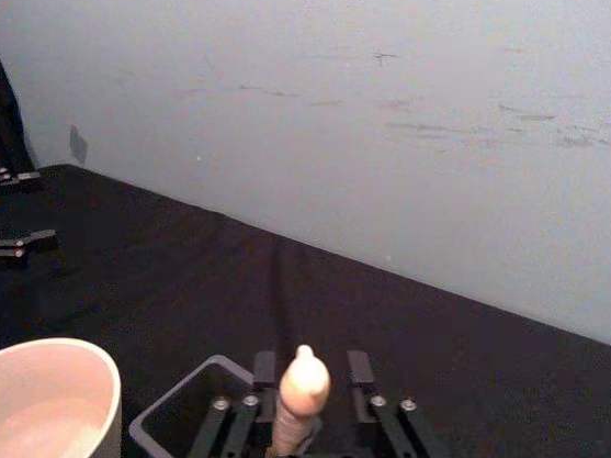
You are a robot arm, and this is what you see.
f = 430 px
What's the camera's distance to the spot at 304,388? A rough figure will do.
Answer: 0.14 m
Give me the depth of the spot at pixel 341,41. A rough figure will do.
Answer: 0.39 m
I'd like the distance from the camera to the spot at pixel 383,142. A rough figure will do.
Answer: 0.41 m
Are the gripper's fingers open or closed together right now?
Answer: Open, with the fingers apart
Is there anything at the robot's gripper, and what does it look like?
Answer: A pale, knob-topped object between its fingers
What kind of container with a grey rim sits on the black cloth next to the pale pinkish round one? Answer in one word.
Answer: Tray
